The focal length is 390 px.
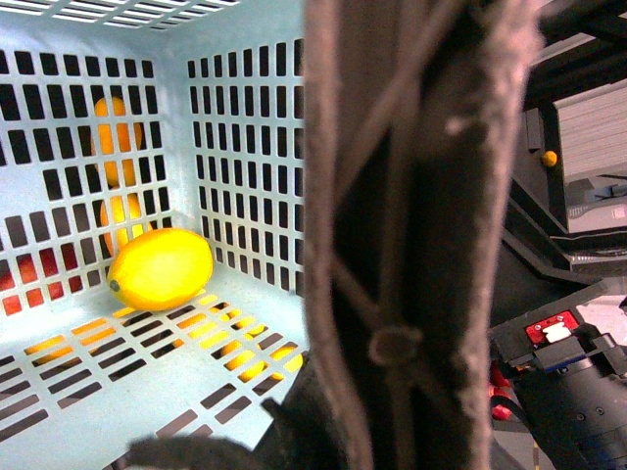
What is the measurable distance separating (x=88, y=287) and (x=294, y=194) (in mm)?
184

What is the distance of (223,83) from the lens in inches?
10.97

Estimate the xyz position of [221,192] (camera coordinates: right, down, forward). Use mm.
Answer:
(-73, -38, 313)

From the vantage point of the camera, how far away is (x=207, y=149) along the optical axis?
308 mm

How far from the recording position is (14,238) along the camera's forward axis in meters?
0.266

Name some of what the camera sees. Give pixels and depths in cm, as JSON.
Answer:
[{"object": "bright yellow lemon", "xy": [159, 267], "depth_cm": 30.2}]

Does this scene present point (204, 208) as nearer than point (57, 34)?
No

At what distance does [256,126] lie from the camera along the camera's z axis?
0.905 feet

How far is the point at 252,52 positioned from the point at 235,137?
6.0 cm

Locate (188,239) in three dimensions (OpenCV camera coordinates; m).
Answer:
(-0.105, 0.000, 0.330)

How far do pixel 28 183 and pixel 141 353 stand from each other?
13.8 centimetres

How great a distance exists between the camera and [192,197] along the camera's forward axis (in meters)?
0.334

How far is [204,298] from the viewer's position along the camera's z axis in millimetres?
324

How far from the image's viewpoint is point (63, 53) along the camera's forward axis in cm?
25.1

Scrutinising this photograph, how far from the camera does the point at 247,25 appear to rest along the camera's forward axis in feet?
0.819

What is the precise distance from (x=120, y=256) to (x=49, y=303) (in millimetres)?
62
